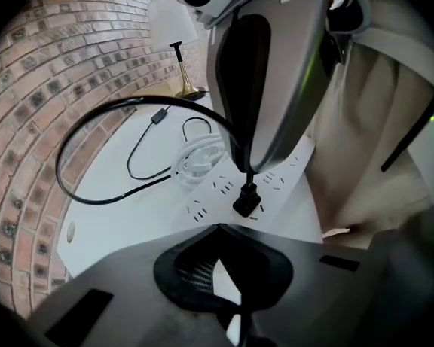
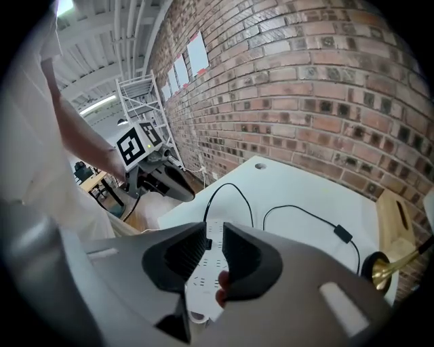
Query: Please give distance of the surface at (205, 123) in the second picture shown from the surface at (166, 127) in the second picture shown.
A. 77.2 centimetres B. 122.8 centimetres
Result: B. 122.8 centimetres
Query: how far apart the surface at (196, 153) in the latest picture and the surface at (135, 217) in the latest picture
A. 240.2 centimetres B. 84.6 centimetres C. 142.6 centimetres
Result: C. 142.6 centimetres
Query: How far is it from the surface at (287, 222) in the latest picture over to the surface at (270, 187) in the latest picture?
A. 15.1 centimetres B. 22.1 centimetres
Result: A. 15.1 centimetres
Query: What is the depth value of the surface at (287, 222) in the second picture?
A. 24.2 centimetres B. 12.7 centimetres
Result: A. 24.2 centimetres
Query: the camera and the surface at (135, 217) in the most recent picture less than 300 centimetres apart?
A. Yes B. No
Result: A. Yes
